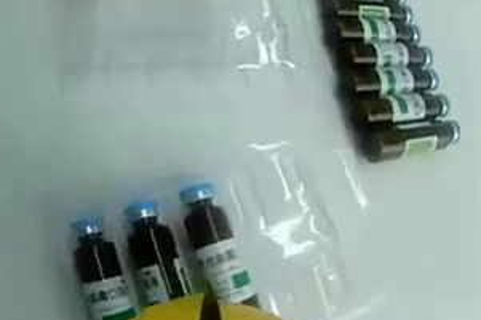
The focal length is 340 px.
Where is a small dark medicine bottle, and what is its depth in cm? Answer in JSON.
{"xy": [206, 221], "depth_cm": 14.1}
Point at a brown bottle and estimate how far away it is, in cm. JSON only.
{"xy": [393, 109], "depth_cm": 16.7}
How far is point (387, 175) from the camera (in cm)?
17.0
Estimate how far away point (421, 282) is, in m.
0.148
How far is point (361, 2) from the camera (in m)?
0.197
